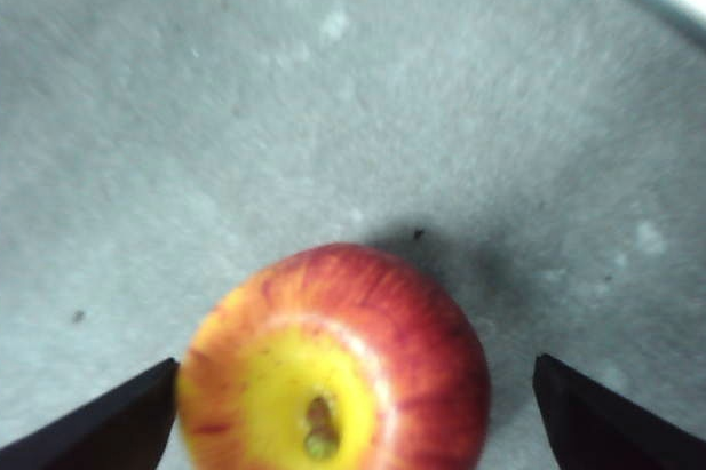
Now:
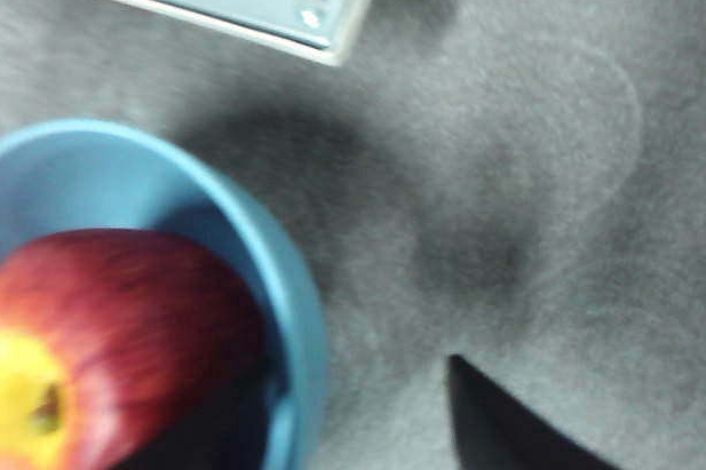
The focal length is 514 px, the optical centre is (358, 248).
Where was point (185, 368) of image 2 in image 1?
moved
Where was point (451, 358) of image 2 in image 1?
on the gripper
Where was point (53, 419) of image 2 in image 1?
moved
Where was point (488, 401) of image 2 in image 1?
on the gripper
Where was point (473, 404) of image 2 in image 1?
on the gripper
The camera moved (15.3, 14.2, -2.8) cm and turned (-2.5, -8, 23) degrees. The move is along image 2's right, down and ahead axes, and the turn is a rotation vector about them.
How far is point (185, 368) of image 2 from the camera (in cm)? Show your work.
Match in image 1: it moved, so can't triangulate
Estimated depth ≈ 11.2 cm
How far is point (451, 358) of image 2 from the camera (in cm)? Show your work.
Match in image 1: it moves with the camera, so can't triangulate
Estimated depth ≈ 11.9 cm
